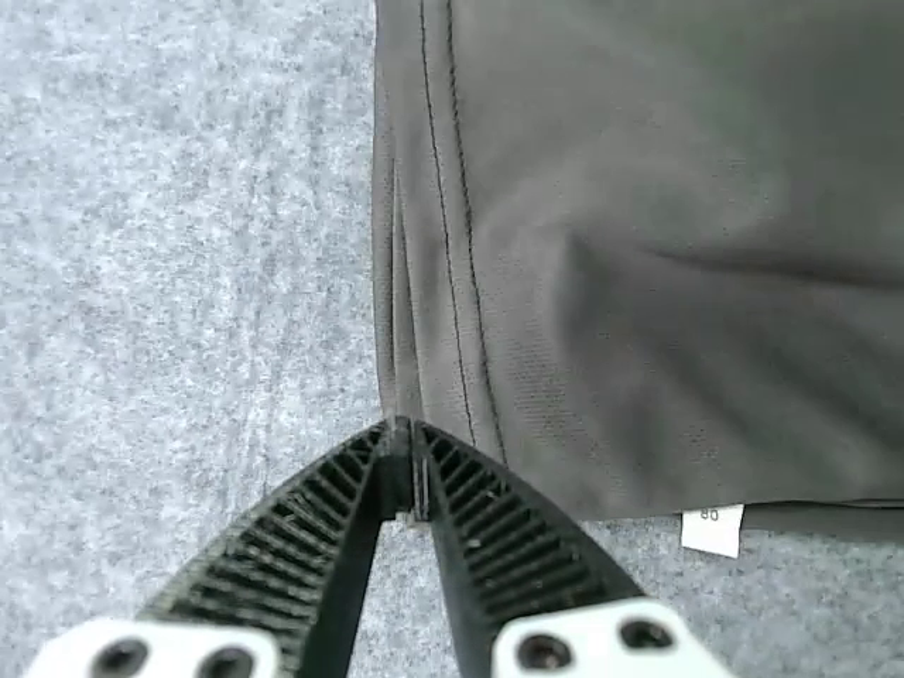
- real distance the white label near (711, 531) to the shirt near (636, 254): 8 cm
